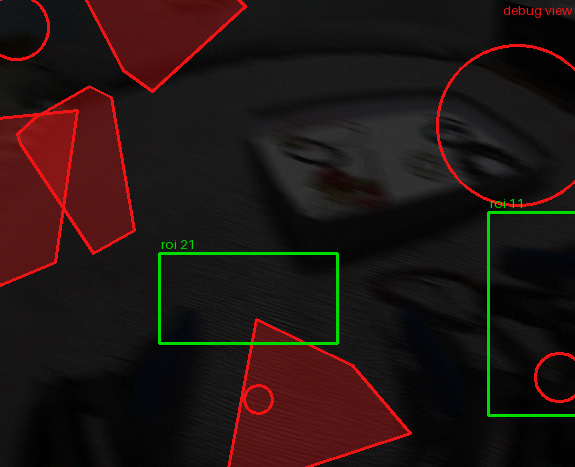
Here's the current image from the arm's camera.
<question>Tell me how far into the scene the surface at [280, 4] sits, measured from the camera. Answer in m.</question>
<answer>1.532 metres</answer>
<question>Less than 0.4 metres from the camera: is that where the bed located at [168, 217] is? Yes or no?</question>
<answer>yes</answer>
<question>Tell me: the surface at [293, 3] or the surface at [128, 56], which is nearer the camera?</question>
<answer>the surface at [128, 56]</answer>
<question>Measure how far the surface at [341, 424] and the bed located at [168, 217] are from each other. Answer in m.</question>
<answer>0.186 metres</answer>
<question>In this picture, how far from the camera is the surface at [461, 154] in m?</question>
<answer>0.217 metres</answer>
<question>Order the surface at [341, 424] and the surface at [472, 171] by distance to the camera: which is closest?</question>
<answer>the surface at [341, 424]</answer>
